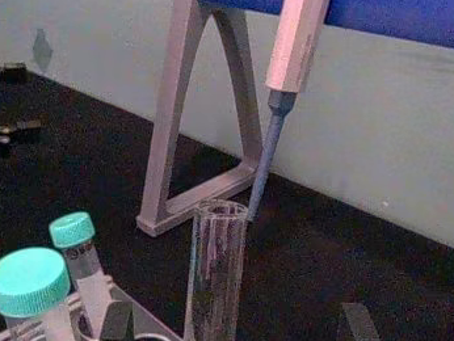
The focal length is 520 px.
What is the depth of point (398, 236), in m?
0.476
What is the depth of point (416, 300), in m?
0.399
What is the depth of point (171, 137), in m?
0.452
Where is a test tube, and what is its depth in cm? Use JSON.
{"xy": [218, 249], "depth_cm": 16.6}
